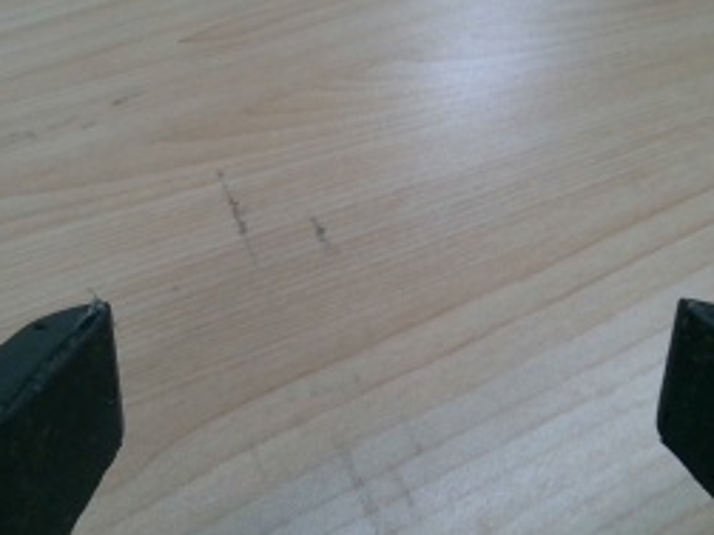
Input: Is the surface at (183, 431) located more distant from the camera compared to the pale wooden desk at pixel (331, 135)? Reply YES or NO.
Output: NO
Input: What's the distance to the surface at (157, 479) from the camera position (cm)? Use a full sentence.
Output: The surface at (157, 479) sits 14.0 cm from the camera.
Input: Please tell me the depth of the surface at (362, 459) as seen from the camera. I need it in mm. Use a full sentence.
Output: The surface at (362, 459) is at a depth of 142 mm.
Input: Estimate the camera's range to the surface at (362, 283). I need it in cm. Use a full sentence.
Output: The estimated depth of the surface at (362, 283) from the camera is 17.4 cm.
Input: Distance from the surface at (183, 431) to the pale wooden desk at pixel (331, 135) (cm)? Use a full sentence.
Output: Going straight from the pale wooden desk at pixel (331, 135) to the surface at (183, 431) covers 11.2 cm.
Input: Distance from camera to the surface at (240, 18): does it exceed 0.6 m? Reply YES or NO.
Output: NO
